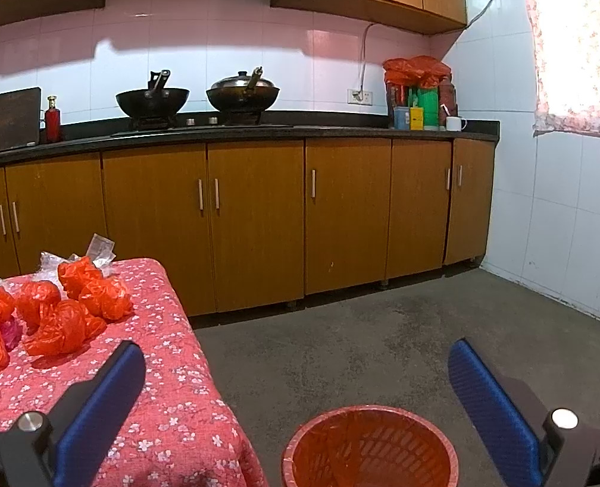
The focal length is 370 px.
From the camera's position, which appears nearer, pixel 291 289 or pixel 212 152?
pixel 212 152

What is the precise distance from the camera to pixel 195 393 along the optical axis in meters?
0.338

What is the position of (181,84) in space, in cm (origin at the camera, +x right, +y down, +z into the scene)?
(-59.2, -79.5, 163.6)

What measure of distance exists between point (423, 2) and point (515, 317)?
171.5cm

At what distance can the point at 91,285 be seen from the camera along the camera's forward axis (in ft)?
1.492

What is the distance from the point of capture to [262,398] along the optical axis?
1041 millimetres

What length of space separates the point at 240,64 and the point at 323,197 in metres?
0.883

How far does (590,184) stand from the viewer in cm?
129.3

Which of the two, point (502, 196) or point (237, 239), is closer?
point (237, 239)

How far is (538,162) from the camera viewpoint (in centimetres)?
156.4

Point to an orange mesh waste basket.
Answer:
[370,479]

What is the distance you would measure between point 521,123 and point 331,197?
1155 millimetres

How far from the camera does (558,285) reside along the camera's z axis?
152.6 centimetres

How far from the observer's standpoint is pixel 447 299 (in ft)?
5.410

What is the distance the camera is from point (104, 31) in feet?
4.599

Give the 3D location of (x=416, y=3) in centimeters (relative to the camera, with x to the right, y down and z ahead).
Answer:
(64.2, -131.6, 161.4)

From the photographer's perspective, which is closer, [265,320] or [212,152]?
[212,152]

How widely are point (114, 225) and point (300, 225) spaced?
0.719 meters
